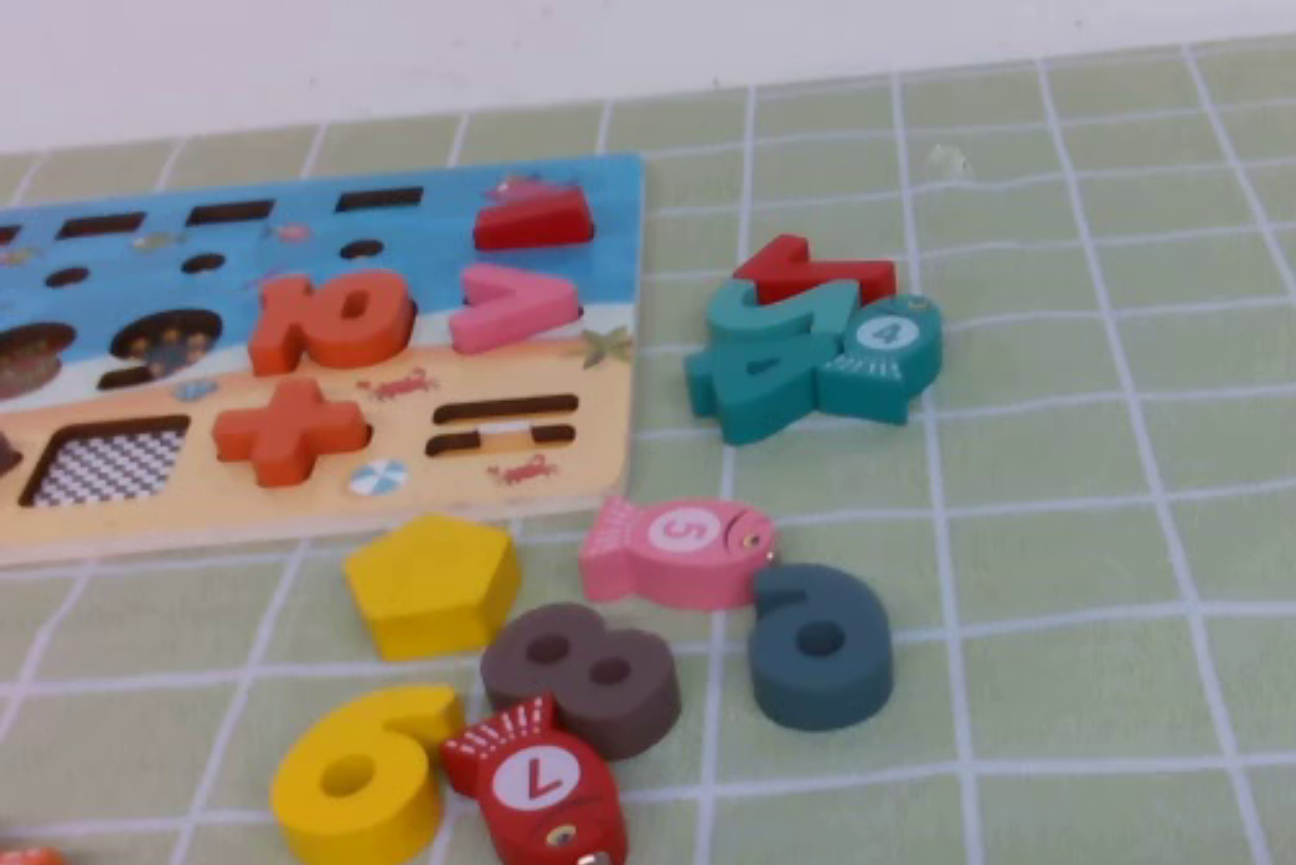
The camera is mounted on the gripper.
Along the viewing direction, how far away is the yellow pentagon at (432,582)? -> 31.6 centimeters
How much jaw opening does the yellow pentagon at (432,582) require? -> 3.2 centimeters
